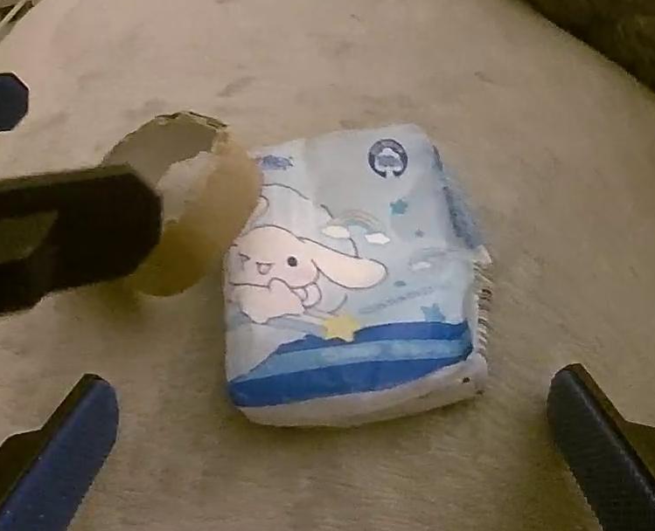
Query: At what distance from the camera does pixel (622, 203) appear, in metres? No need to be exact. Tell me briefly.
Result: It's roughly 0.14 m from the lens.
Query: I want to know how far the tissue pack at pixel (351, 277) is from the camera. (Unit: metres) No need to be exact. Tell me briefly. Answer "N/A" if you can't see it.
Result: 0.12 m, roughly.
